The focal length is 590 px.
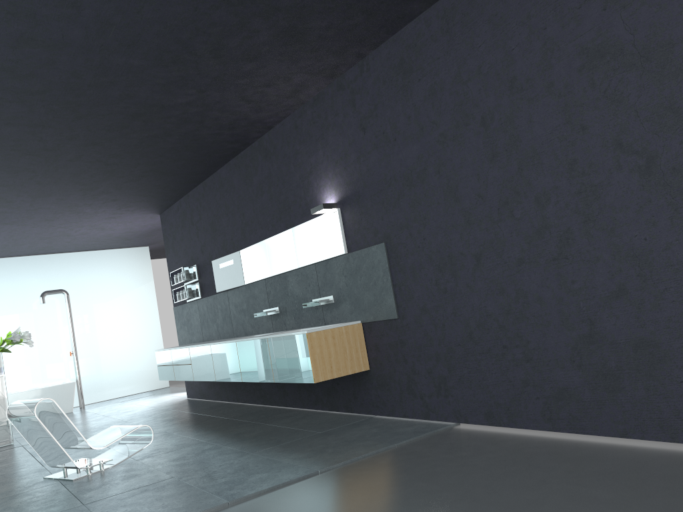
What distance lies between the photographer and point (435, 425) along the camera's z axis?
18.6ft

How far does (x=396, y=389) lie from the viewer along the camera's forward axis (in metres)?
6.29

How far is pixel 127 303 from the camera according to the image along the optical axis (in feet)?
50.1

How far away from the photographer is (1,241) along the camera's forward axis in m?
12.1

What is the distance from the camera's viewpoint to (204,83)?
6.11m

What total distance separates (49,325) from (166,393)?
3.35m

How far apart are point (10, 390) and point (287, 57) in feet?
34.4

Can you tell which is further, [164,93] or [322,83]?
[322,83]

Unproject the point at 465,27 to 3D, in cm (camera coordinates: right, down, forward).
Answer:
(105, -204, 501)

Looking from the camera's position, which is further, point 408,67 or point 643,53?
point 408,67

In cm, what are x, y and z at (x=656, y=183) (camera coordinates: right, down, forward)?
(204, -56, 383)

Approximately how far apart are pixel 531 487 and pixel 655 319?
1.40 metres

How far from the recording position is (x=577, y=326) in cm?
442

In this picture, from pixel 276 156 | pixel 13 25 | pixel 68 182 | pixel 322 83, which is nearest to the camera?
pixel 13 25

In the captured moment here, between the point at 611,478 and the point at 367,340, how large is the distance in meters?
3.40

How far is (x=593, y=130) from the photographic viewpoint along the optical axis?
13.6 ft

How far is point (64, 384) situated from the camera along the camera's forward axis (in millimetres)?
13124

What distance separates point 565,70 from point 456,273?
76.2 inches

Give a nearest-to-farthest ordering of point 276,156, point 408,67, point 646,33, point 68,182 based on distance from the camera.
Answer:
point 646,33 → point 408,67 → point 276,156 → point 68,182

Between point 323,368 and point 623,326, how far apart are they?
3.14m

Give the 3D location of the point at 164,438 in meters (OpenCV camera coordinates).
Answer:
(-2.27, 2.17, 7.59)

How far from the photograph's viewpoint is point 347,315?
6.87 meters

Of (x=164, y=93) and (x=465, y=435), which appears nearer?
(x=465, y=435)
